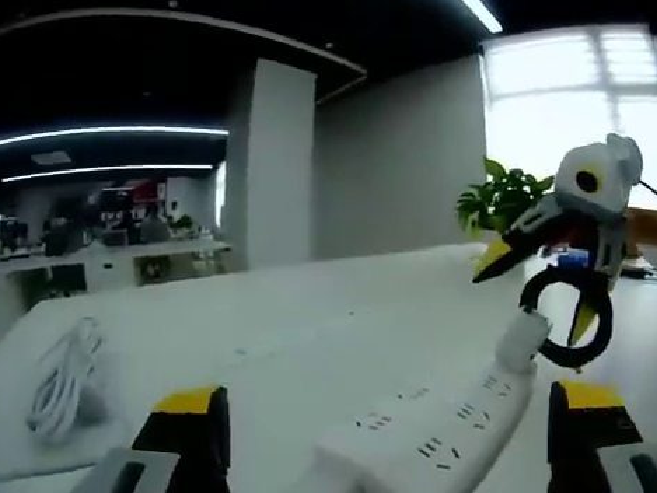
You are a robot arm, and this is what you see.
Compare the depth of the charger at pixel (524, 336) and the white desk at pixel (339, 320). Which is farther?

the white desk

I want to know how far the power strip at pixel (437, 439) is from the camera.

about 14.3 centimetres

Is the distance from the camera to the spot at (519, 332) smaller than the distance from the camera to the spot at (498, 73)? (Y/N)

Y

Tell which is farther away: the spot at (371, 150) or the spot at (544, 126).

the spot at (371, 150)

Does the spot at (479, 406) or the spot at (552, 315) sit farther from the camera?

the spot at (552, 315)

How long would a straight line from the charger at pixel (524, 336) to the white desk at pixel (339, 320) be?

about 30.3 centimetres

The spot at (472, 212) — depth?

about 93.1 centimetres

